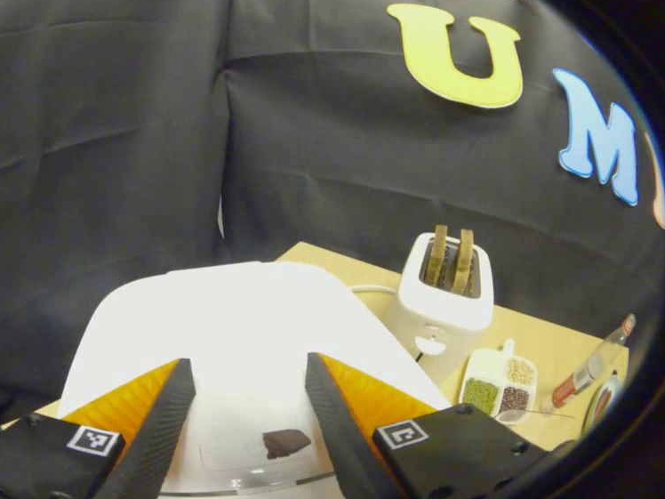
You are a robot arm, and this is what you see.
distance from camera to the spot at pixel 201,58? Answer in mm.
Somewhere near 558 millimetres.

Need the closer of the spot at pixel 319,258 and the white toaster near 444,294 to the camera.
The nearer one is the white toaster near 444,294.

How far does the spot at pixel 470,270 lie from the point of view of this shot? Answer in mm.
Close to 432 millimetres.

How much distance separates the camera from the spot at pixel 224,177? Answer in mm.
The depth is 835 millimetres.

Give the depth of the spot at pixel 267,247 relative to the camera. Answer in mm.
The camera is 900 millimetres from the spot at pixel 267,247.

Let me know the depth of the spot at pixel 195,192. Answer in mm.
Maybe 733 millimetres.

